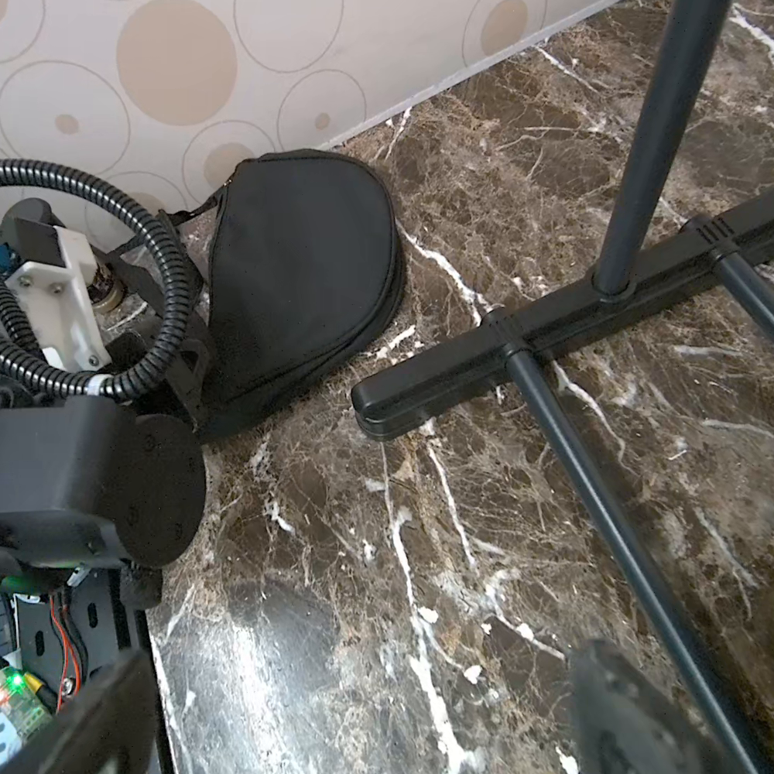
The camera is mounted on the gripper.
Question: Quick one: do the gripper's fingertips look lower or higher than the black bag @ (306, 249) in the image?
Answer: Lower.

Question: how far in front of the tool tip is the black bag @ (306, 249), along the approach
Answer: Around 15.0 inches.

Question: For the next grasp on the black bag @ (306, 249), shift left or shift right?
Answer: Left.

